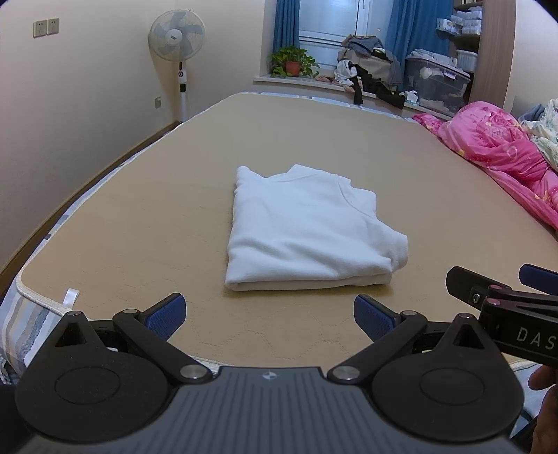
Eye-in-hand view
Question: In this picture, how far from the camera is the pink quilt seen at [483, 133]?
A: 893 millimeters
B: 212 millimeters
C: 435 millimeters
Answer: A: 893 millimeters

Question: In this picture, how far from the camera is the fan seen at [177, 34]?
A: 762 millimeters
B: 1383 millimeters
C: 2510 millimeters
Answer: B: 1383 millimeters

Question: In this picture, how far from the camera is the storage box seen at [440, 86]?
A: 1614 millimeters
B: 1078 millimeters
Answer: A: 1614 millimeters

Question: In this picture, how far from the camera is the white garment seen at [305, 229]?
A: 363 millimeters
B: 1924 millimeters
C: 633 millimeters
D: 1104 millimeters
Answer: A: 363 millimeters

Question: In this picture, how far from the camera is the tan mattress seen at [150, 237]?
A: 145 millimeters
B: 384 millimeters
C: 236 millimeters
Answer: B: 384 millimeters

